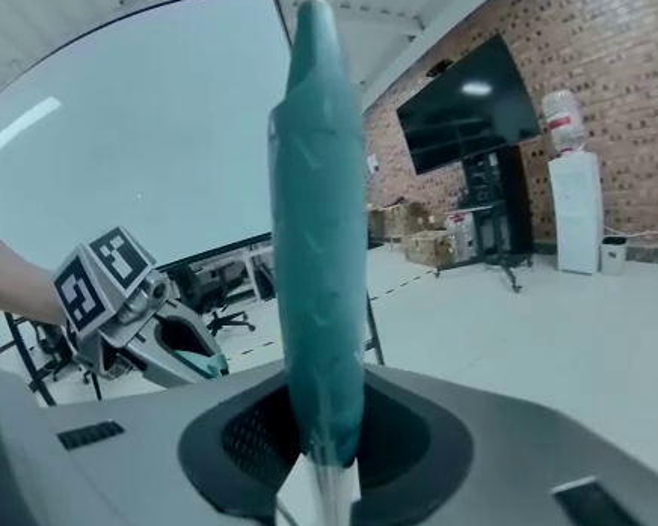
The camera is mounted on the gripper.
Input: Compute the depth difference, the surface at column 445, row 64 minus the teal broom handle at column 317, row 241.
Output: The surface at column 445, row 64 is 1.2 m farther back.
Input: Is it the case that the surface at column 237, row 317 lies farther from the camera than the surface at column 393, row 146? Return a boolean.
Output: false
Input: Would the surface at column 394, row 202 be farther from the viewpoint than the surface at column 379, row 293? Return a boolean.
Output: true
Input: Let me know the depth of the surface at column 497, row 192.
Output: It's 1.6 m away.
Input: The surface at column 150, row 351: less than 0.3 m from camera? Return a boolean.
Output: true
